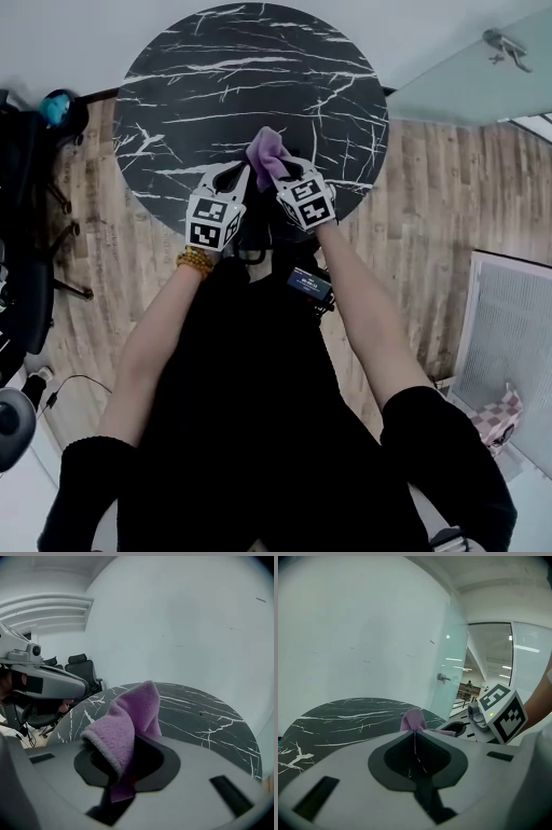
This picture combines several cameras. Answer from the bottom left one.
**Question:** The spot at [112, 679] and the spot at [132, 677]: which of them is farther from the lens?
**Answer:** the spot at [112, 679]

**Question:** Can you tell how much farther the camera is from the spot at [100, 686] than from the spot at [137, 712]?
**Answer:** ~118.2 cm

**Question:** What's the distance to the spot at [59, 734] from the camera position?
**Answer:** ~18.7 cm

